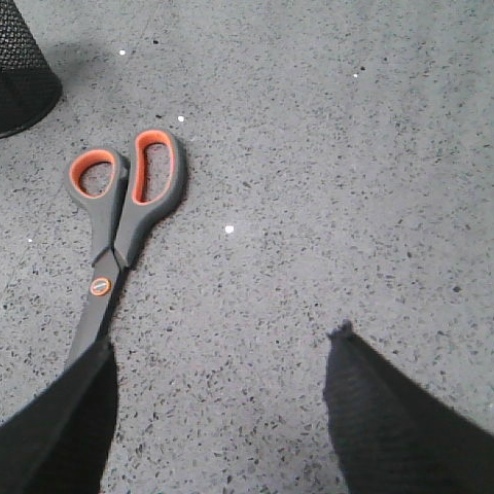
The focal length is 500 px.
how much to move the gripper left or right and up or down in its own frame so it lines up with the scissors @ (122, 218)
Left: 5.7 centimetres, down: 2.3 centimetres
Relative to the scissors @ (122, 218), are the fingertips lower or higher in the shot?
Lower
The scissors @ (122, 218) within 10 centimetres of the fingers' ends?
Nope
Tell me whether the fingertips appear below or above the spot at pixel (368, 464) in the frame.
Above
